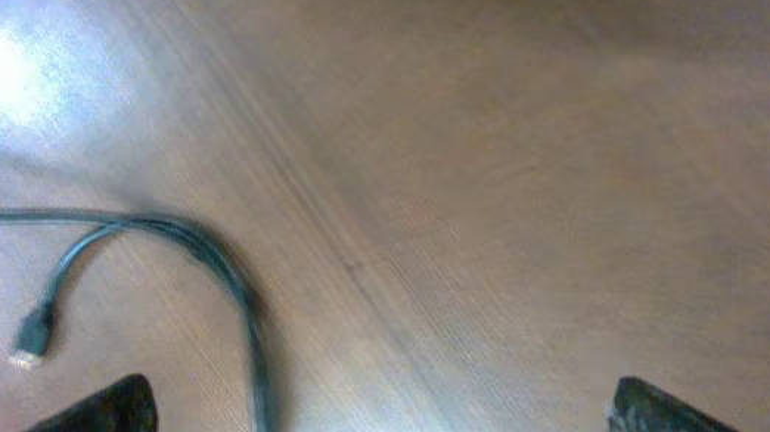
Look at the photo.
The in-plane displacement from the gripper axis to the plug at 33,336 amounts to 19.6 centimetres left and 9.5 centimetres down.
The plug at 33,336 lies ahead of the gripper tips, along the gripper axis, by 14.0 centimetres.
